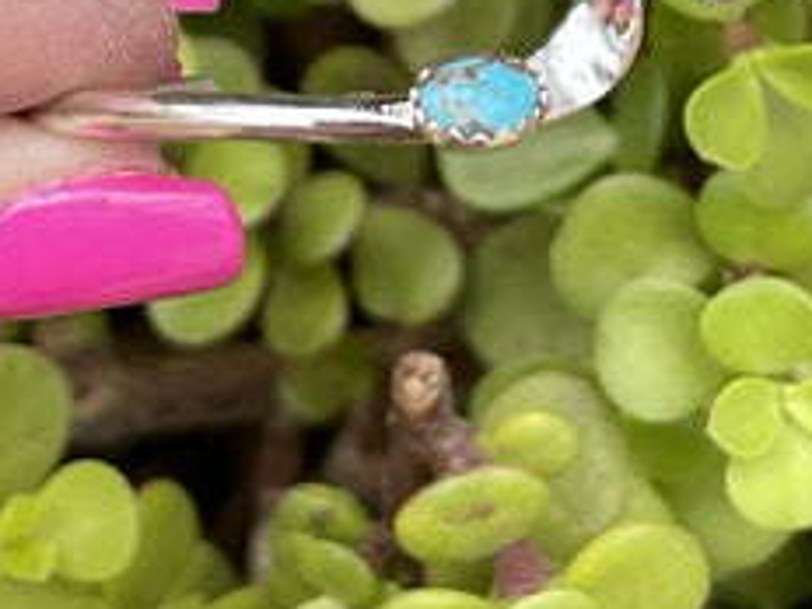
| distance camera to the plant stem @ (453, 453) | 24.0 centimetres |
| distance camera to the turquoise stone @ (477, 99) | 24.2 centimetres |
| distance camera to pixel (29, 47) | 23.5 centimetres |
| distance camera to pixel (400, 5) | 26.1 centimetres |
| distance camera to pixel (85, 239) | 23.5 centimetres |
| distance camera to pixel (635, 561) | 23.4 centimetres |
